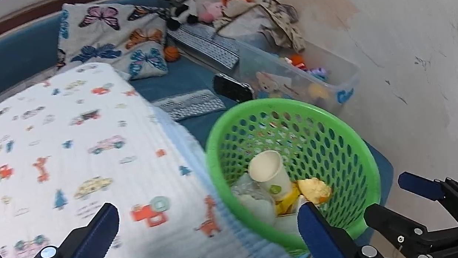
How wide does the white paper cup near 265,167 measure? Answer: roughly 2.2 inches
What's the distance from my viewpoint to the white paper cup near 265,167? Answer: 16.1 inches or so.
Estimate the distance that separates the white paper cup near 265,167 and the green perforated basket near 317,144. Answer: Close to 4.4 inches.
